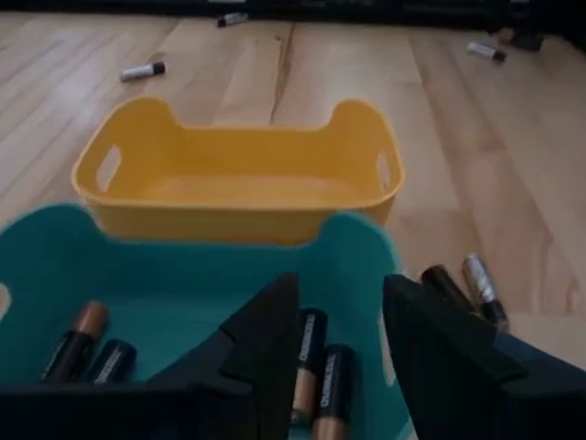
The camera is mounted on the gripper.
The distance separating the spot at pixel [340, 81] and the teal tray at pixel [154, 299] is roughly 0.29 m.
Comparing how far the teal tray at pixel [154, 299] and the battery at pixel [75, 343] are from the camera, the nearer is the battery.
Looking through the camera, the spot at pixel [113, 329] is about 0.20 m away.
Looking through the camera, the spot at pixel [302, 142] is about 0.28 m away.
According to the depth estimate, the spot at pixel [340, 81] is 0.42 m from the camera.
